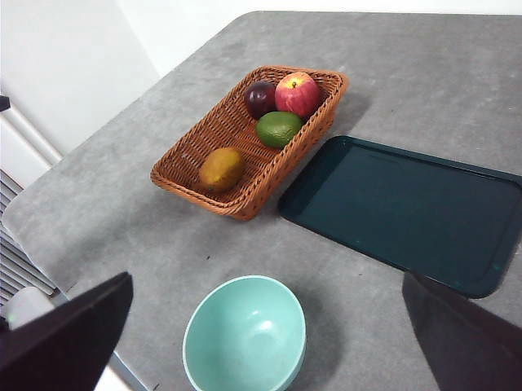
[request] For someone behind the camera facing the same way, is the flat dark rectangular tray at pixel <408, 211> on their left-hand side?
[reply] no
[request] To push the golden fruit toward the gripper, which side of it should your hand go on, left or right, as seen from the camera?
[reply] left
